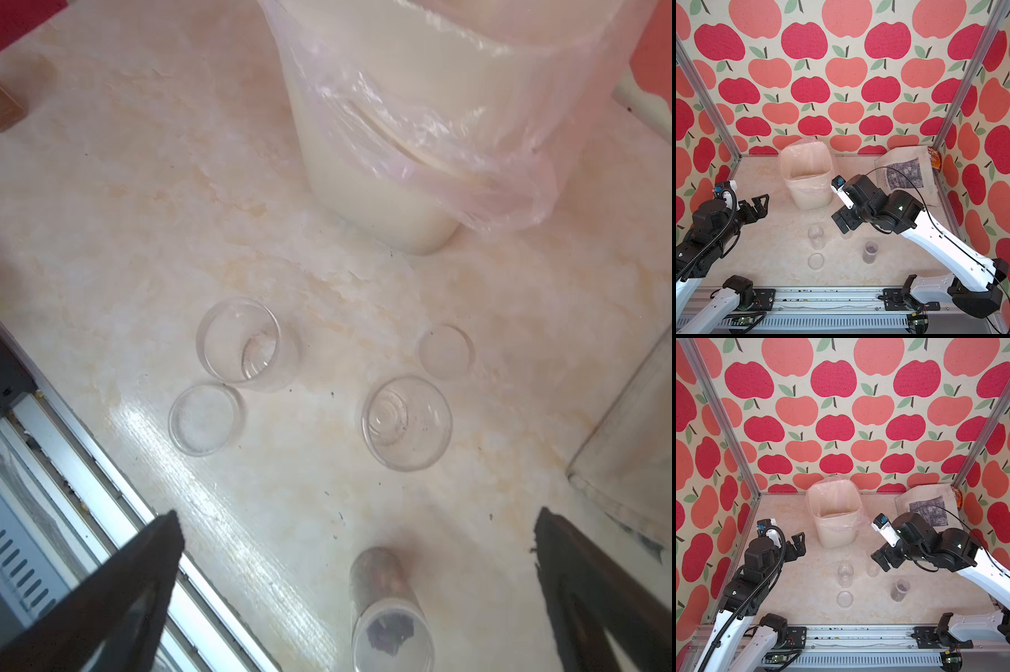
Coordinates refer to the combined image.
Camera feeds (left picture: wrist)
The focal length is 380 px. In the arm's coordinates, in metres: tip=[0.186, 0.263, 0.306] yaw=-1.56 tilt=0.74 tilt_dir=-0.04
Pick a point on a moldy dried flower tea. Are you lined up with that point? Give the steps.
Moldy dried flower tea: pixel (388, 631)
Where the gripper would land if lowered vertically: (344, 463)
Gap right in the image: about 0.029 m
Gap up in the image: about -0.093 m
Image right, in the arm's axes = (cos(yaw), sin(yaw)) = (cos(-1.56), sin(-1.56)) = (0.011, -1.000)
Image up, in the arm's axes = (-sin(yaw), cos(yaw)) = (1.000, 0.011)
Move = gap right * image right + gap up * image up = 0.029 * (0.011, -1.000) + (-0.093) * (1.000, 0.011) = (-0.093, -0.030) m
Goal = tip + move = (0.186, 0.263) + (-0.093, -0.030) = (0.093, 0.233) m
Length of the move = sqrt((-0.093)^2 + (-0.030)^2) = 0.098 m
Lined up (within 0.02 m)? 0.098 >= 0.02, so no
